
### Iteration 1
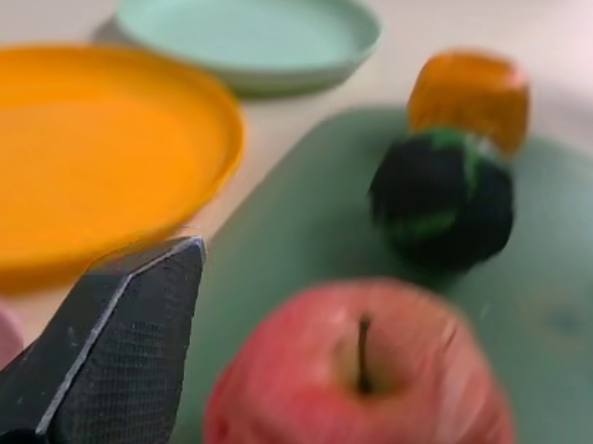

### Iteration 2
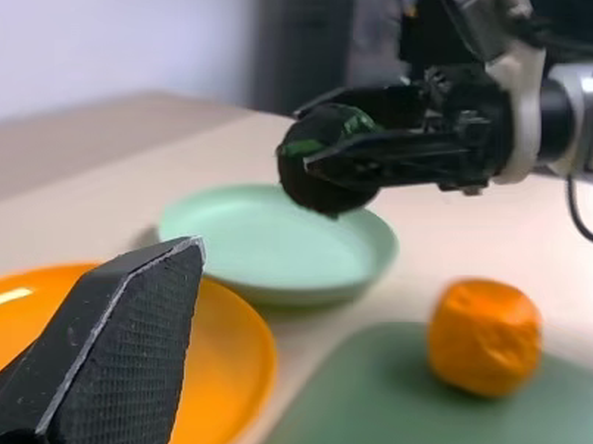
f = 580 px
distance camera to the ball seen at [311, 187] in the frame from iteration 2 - 0.290 m.
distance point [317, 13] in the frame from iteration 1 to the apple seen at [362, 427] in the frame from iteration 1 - 0.421 m.
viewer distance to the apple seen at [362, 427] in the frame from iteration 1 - 0.119 m.
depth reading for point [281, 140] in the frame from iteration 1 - 0.335 m.
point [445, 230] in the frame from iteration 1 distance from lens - 0.222 m.
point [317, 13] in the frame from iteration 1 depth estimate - 0.481 m.
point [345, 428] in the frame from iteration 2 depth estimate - 0.304 m.
